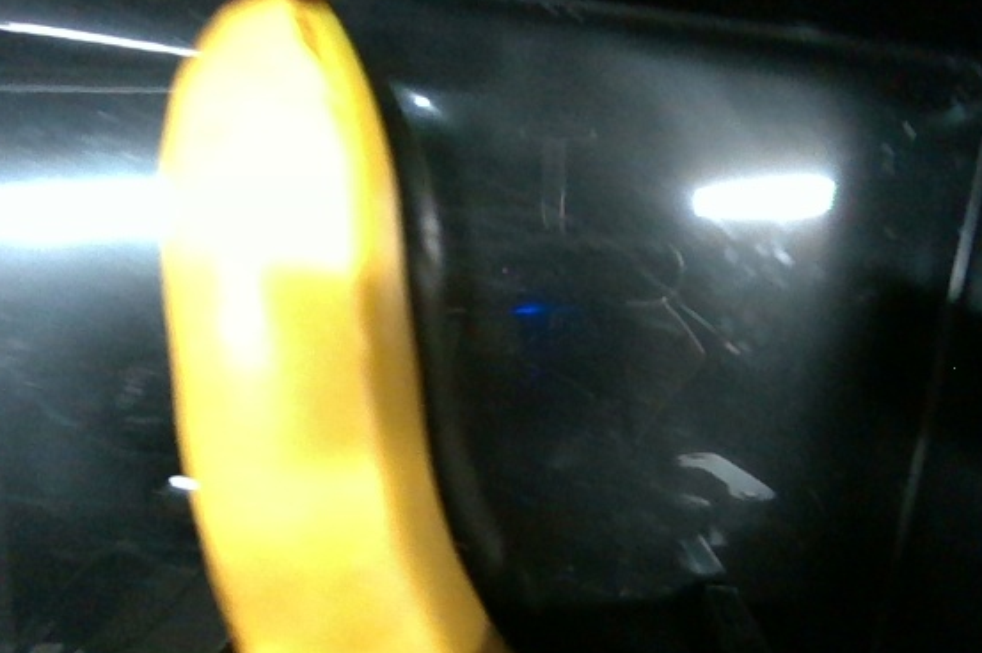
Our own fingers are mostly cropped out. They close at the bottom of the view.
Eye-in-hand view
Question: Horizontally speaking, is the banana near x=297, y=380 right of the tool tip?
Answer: No

